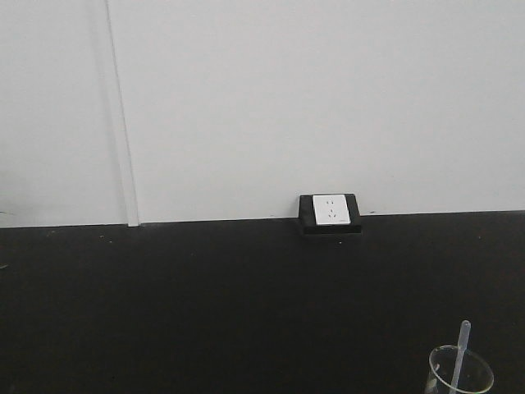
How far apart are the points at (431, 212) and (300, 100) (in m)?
0.496
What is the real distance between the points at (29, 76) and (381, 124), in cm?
82.2
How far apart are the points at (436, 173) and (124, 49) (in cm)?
83.4
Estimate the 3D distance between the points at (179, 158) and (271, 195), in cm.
25.6
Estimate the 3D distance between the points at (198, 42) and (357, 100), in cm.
39.4
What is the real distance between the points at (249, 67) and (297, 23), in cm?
14.1
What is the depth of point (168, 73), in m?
0.914
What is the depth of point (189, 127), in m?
0.966
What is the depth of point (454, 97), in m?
0.989
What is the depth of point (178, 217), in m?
1.064
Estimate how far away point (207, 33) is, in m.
0.886
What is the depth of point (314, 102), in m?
0.964
